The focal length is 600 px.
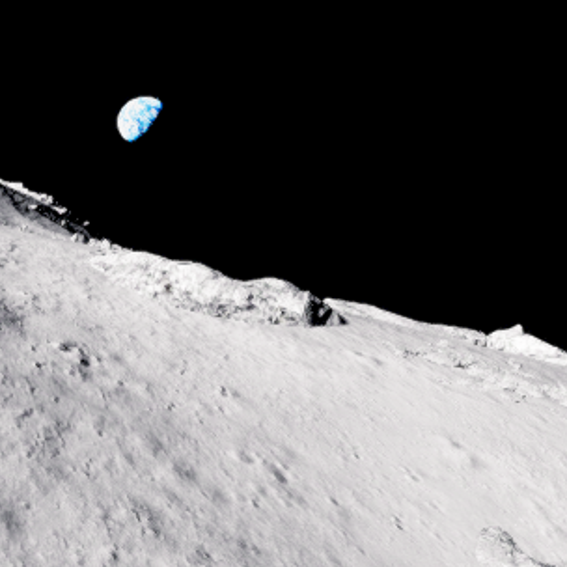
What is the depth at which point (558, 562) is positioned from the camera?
17.2 meters

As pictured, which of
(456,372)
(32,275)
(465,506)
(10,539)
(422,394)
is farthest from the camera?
(456,372)

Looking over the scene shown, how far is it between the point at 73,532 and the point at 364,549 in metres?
7.25

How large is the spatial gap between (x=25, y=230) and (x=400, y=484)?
39232mm

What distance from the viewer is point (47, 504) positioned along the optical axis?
11.4 meters

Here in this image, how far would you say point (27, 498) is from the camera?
1128cm

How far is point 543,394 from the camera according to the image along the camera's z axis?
3003 centimetres

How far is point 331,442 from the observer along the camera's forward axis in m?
20.3

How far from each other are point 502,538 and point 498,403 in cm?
1147

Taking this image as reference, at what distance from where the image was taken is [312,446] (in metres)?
19.6

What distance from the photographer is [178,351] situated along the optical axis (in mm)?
24610

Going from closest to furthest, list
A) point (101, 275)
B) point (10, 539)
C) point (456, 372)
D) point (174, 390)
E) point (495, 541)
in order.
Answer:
point (10, 539) < point (495, 541) < point (174, 390) < point (456, 372) < point (101, 275)

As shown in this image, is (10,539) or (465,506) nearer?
(10,539)

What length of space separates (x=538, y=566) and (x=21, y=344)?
53.2 feet

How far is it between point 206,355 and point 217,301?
6.93m

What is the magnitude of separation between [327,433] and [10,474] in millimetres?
11576

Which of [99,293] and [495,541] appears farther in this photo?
[99,293]

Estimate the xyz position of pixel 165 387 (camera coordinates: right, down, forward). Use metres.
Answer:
(-4.16, 3.60, 20.21)

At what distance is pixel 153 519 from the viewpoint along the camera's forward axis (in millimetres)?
12675

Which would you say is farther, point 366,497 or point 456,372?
point 456,372

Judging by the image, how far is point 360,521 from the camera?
16089 millimetres

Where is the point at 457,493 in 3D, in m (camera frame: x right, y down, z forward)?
(5.31, 6.60, 19.43)

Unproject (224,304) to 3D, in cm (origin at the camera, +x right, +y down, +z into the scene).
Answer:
(-333, 122, 3199)
